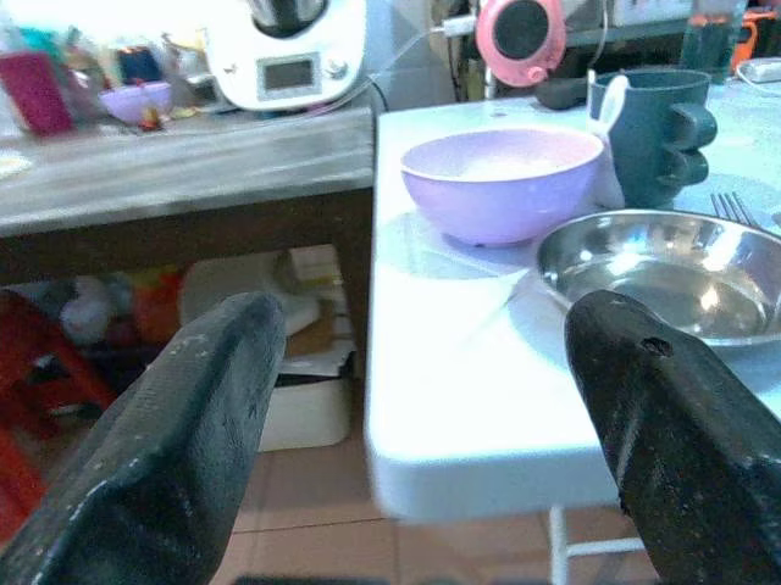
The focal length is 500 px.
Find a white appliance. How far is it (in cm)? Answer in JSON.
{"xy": [264, 72], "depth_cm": 87.3}
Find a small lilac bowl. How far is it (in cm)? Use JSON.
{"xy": [492, 188], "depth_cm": 30.1}
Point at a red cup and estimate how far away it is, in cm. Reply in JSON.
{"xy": [28, 78], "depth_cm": 97.0}
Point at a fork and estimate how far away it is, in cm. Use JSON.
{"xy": [727, 206], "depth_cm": 37.6}
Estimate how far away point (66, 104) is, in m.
1.044
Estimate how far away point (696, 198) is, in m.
0.394
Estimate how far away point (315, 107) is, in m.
0.866
